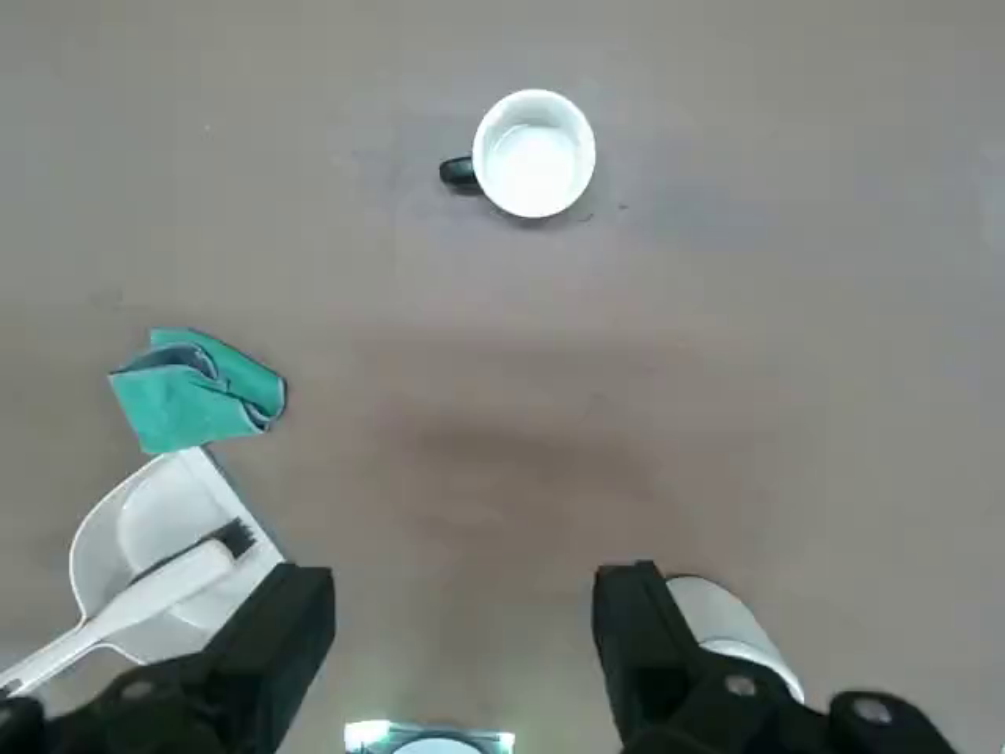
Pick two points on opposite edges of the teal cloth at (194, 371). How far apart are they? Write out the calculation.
Actual size ≈ 10.7 cm
Edge pixels: (186, 330), (208, 439)
Apparent size = √((208 − 186)² + (439 − 330)²) = 111 px
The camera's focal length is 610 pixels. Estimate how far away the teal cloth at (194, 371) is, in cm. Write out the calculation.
Distance = focal length × actual size / apparent size = 610 × 10.7 / 111 = 58.8 cm
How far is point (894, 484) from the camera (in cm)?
63.0
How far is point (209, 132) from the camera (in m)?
0.547
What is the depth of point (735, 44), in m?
0.528
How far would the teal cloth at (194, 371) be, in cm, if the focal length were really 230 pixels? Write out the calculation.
Distance = focal length × actual size / apparent size = 230 × 10.7 / 111 = 22.2 cm
